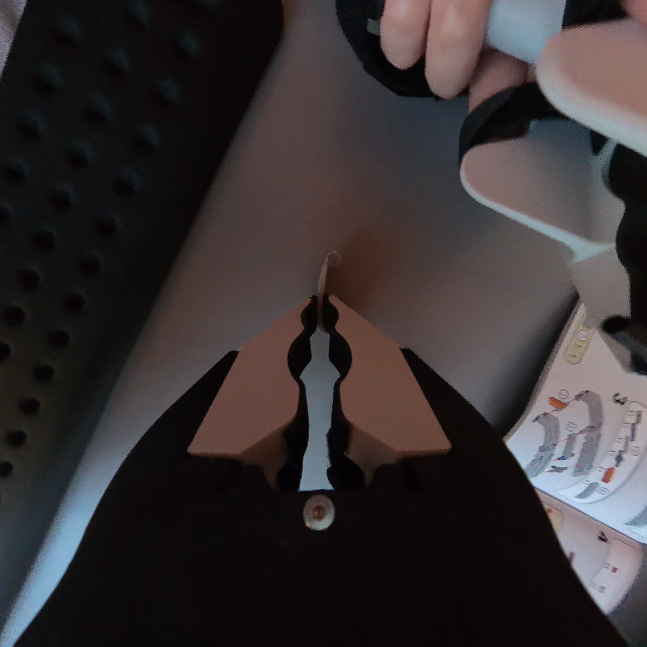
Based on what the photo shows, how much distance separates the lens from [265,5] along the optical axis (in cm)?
12.2

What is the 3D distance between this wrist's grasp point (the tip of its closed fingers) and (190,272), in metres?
0.076

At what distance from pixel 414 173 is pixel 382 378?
118 millimetres

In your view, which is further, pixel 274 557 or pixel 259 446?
pixel 259 446

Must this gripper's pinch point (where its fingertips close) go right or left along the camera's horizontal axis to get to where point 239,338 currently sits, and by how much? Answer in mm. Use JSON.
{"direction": "left", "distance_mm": 48}

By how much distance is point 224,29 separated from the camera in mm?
120

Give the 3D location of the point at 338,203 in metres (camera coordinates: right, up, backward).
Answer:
(0.008, 0.065, -0.148)

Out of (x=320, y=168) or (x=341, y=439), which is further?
(x=320, y=168)

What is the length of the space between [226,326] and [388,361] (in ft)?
0.343

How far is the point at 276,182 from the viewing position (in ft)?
0.481

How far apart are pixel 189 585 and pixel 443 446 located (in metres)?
0.056

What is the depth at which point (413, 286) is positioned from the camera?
6.07 inches

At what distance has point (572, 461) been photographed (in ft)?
0.486

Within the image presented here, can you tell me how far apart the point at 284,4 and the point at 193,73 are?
60 millimetres

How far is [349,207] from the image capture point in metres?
0.148

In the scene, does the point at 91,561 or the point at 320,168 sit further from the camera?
the point at 320,168

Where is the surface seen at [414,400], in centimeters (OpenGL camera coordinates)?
(2.6, -2.2, -7.7)

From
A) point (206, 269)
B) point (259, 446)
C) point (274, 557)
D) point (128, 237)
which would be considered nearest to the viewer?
point (274, 557)

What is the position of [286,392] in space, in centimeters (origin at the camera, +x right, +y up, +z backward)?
(-1.1, -2.0, -8.0)

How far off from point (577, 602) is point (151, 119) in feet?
0.655

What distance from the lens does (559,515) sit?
0.165 metres

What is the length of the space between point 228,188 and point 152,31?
2.59 inches

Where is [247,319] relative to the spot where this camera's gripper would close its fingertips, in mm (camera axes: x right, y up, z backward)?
(-43, -11, -5)

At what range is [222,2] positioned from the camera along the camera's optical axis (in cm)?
11.8

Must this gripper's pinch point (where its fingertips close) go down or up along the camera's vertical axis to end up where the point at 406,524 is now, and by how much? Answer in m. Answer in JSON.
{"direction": "down", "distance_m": 0.049}

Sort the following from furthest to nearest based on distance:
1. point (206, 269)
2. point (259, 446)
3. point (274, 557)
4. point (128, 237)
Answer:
point (206, 269) → point (128, 237) → point (259, 446) → point (274, 557)

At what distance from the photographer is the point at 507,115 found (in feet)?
0.292
